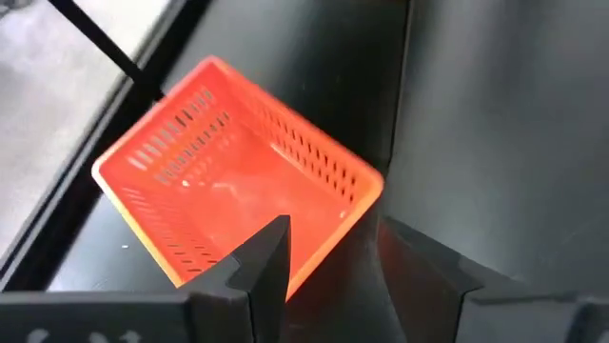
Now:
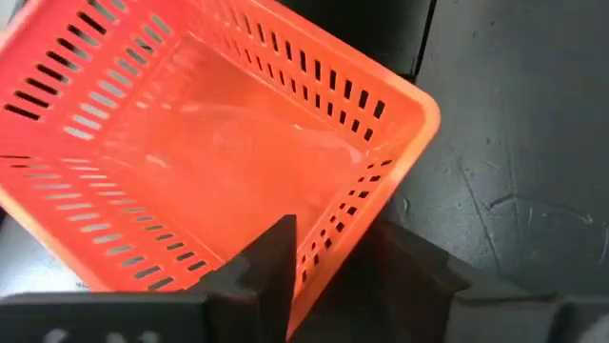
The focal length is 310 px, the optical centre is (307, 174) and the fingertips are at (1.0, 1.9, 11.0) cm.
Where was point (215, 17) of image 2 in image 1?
[256, 113]
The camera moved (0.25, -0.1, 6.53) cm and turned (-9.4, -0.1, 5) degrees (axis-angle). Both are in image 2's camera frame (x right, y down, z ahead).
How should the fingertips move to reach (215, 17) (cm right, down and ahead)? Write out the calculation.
Same point in image 1: (256, 113)
Lens distortion: small
Corrected for the turn = (256, 113) rotated by (9.4, 0.1, -5) degrees = (247, 63)
Shift in y = 63 - 17 = 46 px
Pixels from centre = 63 - 174 = -111 px
Depth = (focal length * move down - pixels from centre * move ahead) / shift = (310 * (-0.1) - (-111) * 6.53) / 46 = (-31 - (-724.83)) / 46 = 693.83 / 46 = 15.1 cm
Right of the camera = (x - centre x) * depth / focal length = (215 - 307) * 15.1 / 310 = -4.5 cm
Down from the camera = (y - centre y) * depth / focal length = (17 - 174) * 15.1 / 310 = -7.6 cm
Offset = (right, down, depth) - fingertips = (-4.5, -7.6, 15.1) - (1.0, 1.9, 11.0) = (-5.5, -9.5, 4.1) cm
Would the fingertips close on that exact spot? no
